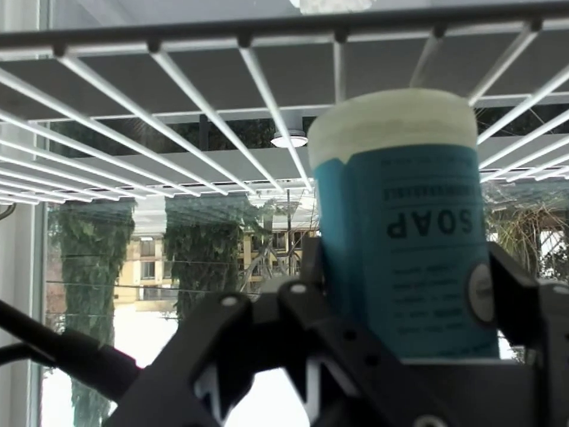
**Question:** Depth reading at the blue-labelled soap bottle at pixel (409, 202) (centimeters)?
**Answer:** 13.0

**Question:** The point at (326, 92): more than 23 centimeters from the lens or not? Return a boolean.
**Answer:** false

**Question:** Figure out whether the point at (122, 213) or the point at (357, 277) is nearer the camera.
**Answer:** point at (357, 277)

